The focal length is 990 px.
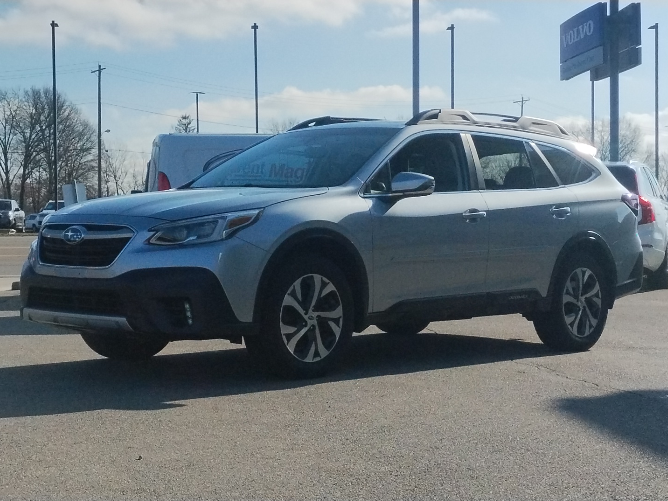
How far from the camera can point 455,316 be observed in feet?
24.3

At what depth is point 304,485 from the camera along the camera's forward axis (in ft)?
13.7

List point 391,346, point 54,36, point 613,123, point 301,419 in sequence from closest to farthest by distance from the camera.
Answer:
point 301,419 → point 391,346 → point 613,123 → point 54,36

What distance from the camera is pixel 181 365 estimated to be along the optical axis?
24.0 feet

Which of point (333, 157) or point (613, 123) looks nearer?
point (333, 157)

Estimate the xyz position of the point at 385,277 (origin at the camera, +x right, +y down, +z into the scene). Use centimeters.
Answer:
(36, 19, 684)

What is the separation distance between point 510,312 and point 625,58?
1452cm

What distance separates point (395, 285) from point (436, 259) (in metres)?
0.41

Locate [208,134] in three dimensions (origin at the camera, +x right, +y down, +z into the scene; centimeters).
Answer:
(-180, -166, 1426)

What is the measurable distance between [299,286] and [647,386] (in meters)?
2.37

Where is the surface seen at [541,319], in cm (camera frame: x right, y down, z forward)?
(169, 57, 809)

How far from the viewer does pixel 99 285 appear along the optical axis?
5.95 metres

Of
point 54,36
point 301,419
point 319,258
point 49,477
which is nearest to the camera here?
point 49,477

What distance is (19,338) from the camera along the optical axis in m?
8.97

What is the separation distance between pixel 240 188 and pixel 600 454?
3.28m

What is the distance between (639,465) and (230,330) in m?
2.54

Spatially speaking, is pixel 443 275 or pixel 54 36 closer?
pixel 443 275

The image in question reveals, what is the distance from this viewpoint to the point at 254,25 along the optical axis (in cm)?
5545

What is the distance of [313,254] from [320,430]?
1.60 metres

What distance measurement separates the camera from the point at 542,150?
828 cm

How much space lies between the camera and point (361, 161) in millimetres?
7030

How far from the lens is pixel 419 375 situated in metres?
6.92
